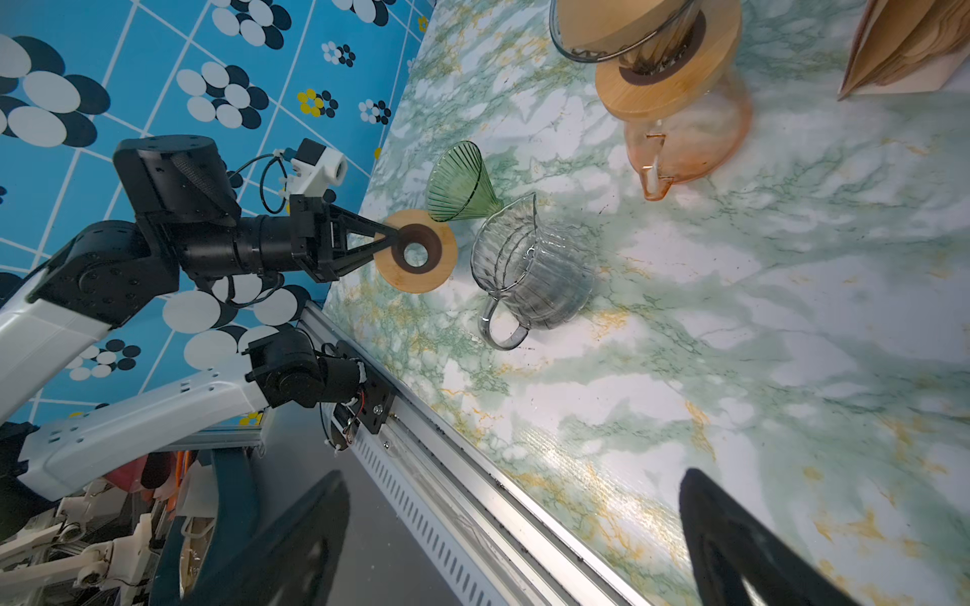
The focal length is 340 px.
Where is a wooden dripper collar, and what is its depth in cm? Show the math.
Position in the image: (415, 281)
Endpoints: (405, 292), (429, 216)
Span in pixels = √((429 − 405)² + (292 − 216)²) = 80 px
Physical span ≈ 9.3 cm
Distance = focal length × physical span ÷ span in pixels = 340 × 9.3 ÷ 80 = 39.5 cm
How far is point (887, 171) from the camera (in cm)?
23.1
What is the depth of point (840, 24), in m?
0.268
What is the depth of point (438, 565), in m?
0.376
